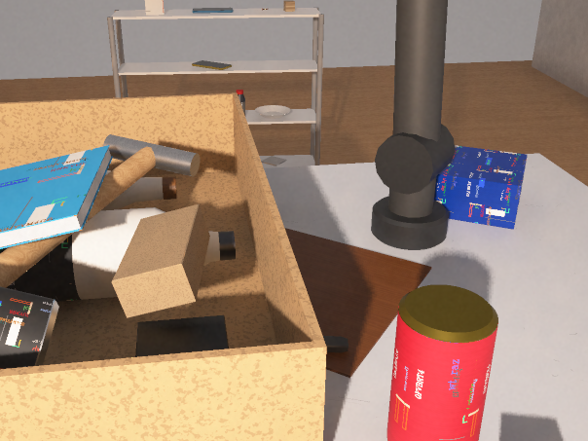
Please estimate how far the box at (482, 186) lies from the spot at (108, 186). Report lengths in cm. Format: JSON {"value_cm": 44.8}
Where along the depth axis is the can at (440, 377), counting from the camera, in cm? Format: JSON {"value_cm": 43.8}
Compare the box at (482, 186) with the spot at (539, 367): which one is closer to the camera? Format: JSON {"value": "spot at (539, 367)"}
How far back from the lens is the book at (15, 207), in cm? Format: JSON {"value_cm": 58.2}
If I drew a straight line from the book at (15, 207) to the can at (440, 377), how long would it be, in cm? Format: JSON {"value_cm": 39.1}
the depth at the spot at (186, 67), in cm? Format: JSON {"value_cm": 256.6}
